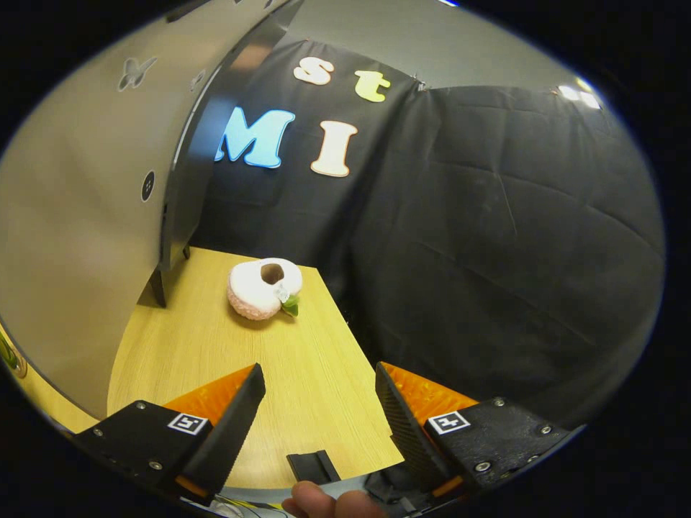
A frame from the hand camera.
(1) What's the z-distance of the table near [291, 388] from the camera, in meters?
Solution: 0.335 meters
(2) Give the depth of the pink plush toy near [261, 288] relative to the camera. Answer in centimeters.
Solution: 44.1 centimeters
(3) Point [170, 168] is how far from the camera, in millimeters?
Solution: 244 millimeters
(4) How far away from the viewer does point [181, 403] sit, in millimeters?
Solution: 70 millimeters
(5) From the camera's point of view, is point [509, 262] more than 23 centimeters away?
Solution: yes
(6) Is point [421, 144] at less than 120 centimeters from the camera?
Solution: yes
